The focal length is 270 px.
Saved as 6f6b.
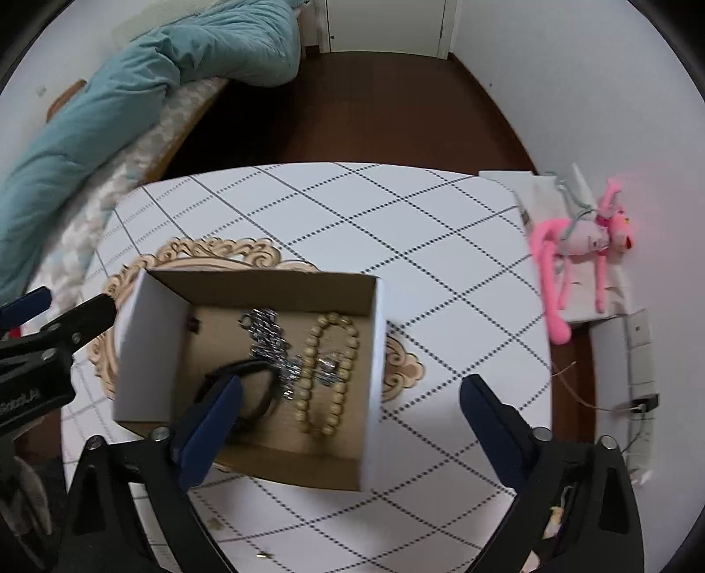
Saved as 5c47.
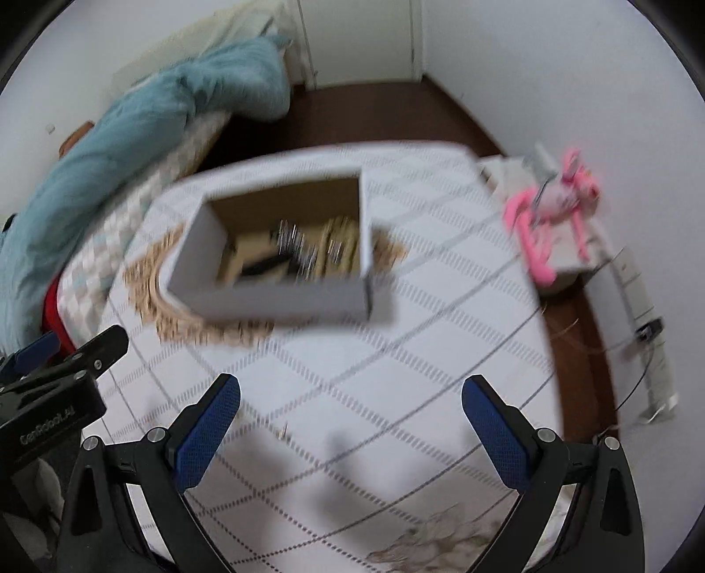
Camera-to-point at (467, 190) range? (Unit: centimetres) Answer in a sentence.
Looking through the camera, the point at (467, 190) is about 31.6 centimeters away.
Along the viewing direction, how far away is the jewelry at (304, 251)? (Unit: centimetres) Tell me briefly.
The depth at the jewelry at (304, 251) is 28.6 centimeters.
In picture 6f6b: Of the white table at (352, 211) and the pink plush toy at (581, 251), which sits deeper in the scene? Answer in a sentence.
When the white table at (352, 211) and the pink plush toy at (581, 251) are compared by camera distance, the farther is the pink plush toy.
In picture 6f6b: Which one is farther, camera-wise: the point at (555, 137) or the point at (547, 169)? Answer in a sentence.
Comparing how far the point at (555, 137) and the point at (547, 169) are from the camera, the farther is the point at (547, 169).
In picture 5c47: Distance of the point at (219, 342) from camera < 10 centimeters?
No
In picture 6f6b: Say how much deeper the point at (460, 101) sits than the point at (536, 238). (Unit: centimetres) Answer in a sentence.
The range offset of the point at (460, 101) beyond the point at (536, 238) is 56.3 centimeters.
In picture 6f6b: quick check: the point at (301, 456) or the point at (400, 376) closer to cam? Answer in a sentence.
Between the point at (301, 456) and the point at (400, 376), the one that comes first in depth is the point at (301, 456).
